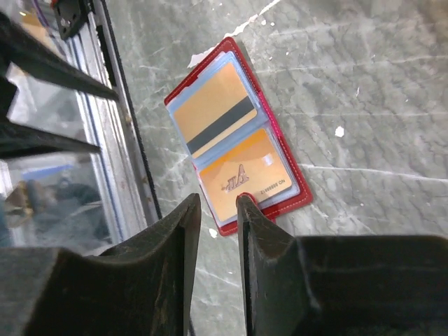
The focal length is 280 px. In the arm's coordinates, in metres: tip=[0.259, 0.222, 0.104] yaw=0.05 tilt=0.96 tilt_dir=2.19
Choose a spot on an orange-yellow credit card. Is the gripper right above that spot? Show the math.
Orange-yellow credit card: at (253, 168)
Spot straight below the gripper: (291, 176)
Offset right in the image ≈ -0.036 m
Offset up in the image ≈ 0.004 m
Image right, in the arm's axes = (cos(yaw), sin(yaw)) = (cos(0.05), sin(0.05)) = (0.999, 0.050)
Image up, in the arm's axes = (-sin(yaw), cos(yaw)) = (-0.050, 0.999)
Move = offset right × image right + offset up × image up = -0.036 × (0.999, 0.050) + 0.004 × (-0.050, 0.999) = (-0.036, 0.002) m
Target = tip + move = (0.259, 0.222) + (-0.036, 0.002) = (0.223, 0.224) m
Distance to move = √((-0.036)² + 0.002²) = 0.036 m
Lined up (within 0.02 m)? 0.036 ≥ 0.02, so no
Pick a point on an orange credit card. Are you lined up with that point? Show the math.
Orange credit card: at (220, 108)
Spot straight below the gripper: (291, 176)
Offset right in the image ≈ -0.071 m
Offset up in the image ≈ 0.057 m
Image right, in the arm's axes = (cos(yaw), sin(yaw)) = (cos(0.05), sin(0.05)) = (0.999, 0.050)
Image up, in the arm's axes = (-sin(yaw), cos(yaw)) = (-0.050, 0.999)
Move = offset right × image right + offset up × image up = -0.071 × (0.999, 0.050) + 0.057 × (-0.050, 0.999) = (-0.074, 0.053) m
Target = tip + move = (0.259, 0.222) + (-0.074, 0.053) = (0.185, 0.275) m
Distance to move = √((-0.074)² + 0.053²) = 0.091 m
Lined up (within 0.02 m)? 0.091 ≥ 0.02, so no
